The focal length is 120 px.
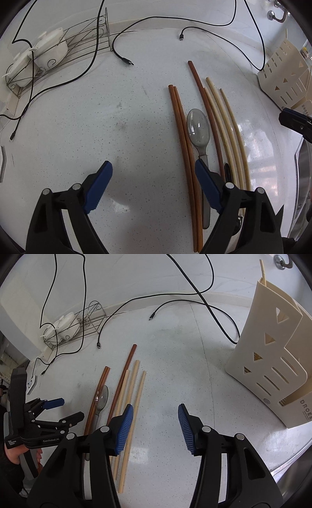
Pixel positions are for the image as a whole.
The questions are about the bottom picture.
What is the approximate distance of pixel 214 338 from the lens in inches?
9.33

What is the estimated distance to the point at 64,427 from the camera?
0.135m

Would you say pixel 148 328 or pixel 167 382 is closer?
pixel 167 382

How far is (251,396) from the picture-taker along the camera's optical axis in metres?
0.163

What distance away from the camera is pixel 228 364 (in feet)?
0.592

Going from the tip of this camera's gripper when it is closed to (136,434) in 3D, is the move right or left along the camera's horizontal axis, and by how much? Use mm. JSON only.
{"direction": "left", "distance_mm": 31}

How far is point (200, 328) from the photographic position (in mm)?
258

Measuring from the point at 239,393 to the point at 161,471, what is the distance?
0.608ft

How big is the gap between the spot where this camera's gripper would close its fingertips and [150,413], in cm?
6.9

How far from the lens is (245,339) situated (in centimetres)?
11.7

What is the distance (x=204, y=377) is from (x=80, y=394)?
0.883 feet

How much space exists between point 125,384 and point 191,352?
14.5 centimetres

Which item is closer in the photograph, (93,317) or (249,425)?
(249,425)

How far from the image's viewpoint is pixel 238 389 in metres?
0.177

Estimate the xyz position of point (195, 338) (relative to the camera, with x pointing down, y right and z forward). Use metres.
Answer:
(-0.086, 0.089, 0.246)

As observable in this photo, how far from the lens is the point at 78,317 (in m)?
0.359

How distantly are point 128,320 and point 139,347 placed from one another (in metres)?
0.132

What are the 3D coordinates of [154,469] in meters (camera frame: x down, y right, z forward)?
(0.144, -0.001, 0.147)

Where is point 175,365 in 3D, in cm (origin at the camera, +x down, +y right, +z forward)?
(-2.2, 3.9, 22.5)

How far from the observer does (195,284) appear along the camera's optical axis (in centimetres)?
26.7

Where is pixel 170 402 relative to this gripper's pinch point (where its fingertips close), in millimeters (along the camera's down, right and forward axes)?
(5, 24, 65)

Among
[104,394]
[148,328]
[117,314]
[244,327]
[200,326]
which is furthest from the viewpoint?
[117,314]

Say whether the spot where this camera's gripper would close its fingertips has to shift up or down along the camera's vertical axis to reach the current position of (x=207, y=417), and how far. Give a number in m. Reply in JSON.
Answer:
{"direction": "down", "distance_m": 0.027}

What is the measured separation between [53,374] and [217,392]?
482 millimetres

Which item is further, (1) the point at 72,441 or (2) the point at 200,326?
(2) the point at 200,326

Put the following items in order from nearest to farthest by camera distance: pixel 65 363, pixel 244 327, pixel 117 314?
pixel 244 327, pixel 65 363, pixel 117 314

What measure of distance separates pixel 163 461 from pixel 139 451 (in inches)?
1.63
